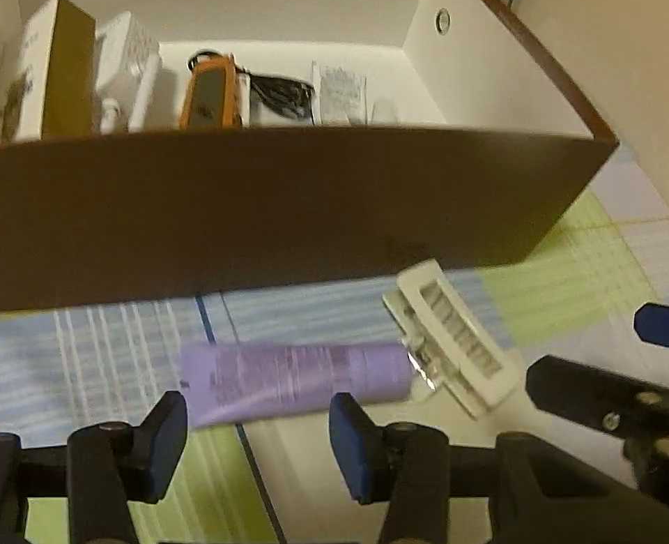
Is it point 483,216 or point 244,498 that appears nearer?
point 244,498

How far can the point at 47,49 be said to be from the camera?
23.9cm

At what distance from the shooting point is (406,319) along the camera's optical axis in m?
0.293

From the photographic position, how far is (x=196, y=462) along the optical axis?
224 millimetres

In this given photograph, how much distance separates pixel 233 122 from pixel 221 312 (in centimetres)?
11.1

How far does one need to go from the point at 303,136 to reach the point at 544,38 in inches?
20.07

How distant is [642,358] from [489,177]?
20.8 centimetres

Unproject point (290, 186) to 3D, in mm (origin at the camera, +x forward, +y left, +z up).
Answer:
(214, 18, 35)

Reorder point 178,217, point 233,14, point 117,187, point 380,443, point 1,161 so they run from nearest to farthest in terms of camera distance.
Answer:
point 380,443 < point 1,161 < point 117,187 < point 178,217 < point 233,14

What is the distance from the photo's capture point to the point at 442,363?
261mm

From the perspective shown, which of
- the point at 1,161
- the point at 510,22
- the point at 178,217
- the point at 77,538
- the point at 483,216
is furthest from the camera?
the point at 510,22

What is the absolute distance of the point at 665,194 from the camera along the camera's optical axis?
1.515 ft

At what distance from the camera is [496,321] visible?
0.316m

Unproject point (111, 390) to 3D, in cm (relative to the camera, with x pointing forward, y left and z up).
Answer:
(23.1, 10.7, -5.8)

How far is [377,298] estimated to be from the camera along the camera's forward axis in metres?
0.301

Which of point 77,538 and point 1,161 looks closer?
point 77,538

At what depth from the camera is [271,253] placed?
253mm

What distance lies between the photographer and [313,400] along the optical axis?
234mm

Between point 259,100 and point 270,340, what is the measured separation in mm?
187

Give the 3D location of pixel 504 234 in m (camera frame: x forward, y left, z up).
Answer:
(0.303, -0.104, 0.022)

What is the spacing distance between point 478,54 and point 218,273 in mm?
257

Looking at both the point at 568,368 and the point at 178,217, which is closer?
the point at 568,368
